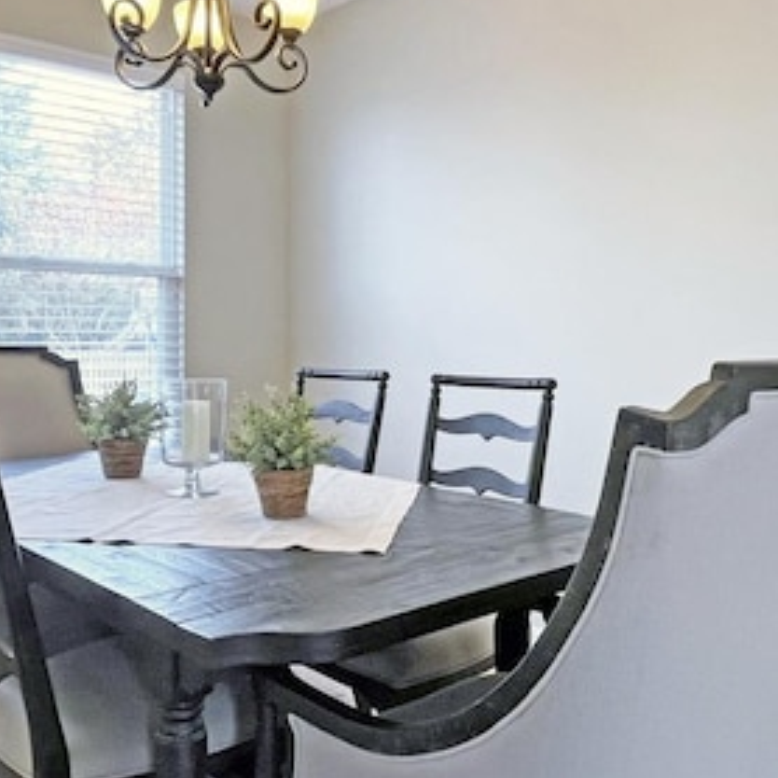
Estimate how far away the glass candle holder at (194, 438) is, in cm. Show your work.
Endpoints: (197, 378), (189, 499)
Actual size ≈ 29.1 cm
Size in pixels = √((197 - 189)² + (499 - 378)²) = 121 px
Focal length ≈ 900 px
Distance = focal length × actual size / size in pixels = 900 × 29.1 / 121 = 216.4 cm
